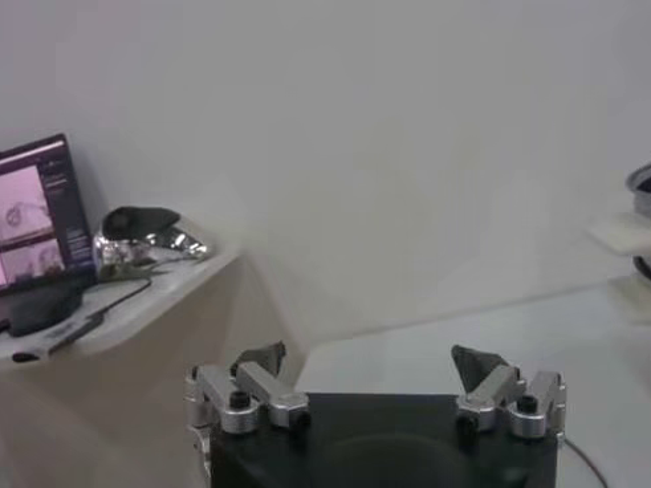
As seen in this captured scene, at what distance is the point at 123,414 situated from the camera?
894 millimetres

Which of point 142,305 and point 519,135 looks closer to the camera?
point 142,305

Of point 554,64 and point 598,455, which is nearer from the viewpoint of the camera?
point 598,455

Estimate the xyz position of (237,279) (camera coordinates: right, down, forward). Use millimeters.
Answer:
(-152, 62, 776)

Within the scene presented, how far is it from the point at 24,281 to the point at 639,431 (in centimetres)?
93.6

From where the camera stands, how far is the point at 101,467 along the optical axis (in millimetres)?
932

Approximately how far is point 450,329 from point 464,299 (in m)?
0.062

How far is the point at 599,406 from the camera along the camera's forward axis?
41.7 cm

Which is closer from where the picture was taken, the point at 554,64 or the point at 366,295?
the point at 554,64

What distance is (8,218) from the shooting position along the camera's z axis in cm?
81.0

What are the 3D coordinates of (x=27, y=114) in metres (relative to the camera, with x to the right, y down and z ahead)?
(-0.520, -0.226, 0.797)

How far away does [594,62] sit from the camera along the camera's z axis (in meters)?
0.587

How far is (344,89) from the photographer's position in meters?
0.667

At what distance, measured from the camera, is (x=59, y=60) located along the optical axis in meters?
0.764

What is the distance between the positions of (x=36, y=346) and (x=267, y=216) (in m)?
0.389

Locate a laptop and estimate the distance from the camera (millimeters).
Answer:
[12,218], 808 millimeters

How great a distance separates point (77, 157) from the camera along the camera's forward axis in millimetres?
793

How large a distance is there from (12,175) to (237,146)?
16.42 inches
